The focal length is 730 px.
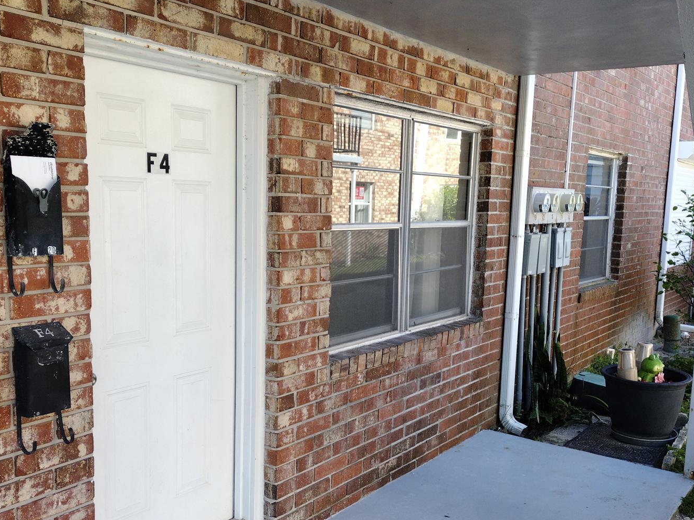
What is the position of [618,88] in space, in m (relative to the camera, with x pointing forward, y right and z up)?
(7.79, 2.82, 1.77)

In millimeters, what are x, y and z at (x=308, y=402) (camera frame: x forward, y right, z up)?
(3646, -192, -719)

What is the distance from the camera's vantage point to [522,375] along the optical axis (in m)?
6.01

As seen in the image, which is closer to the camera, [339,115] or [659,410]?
[339,115]

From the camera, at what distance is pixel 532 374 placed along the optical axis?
6016 millimetres

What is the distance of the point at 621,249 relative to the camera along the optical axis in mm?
8380

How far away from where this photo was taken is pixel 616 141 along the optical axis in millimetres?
7922

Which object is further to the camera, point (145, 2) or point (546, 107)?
point (546, 107)

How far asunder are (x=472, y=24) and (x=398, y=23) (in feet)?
1.26

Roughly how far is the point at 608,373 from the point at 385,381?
2.46 m

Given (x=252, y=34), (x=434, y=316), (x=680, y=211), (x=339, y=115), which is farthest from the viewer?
(x=680, y=211)

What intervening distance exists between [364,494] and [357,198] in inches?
67.2

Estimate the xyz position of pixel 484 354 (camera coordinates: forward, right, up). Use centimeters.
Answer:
(543, 103, -71)

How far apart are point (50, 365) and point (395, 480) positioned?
2.65 m

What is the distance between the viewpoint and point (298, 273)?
3529mm

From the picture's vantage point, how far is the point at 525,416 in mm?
5959

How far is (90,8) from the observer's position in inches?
101

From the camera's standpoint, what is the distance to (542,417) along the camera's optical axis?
19.6 ft

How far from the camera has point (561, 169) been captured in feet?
21.6

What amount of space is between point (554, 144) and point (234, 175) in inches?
151

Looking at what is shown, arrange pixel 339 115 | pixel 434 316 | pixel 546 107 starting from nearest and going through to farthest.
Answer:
1. pixel 339 115
2. pixel 434 316
3. pixel 546 107

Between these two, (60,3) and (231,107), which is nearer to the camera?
(60,3)

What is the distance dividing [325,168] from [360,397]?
130 centimetres
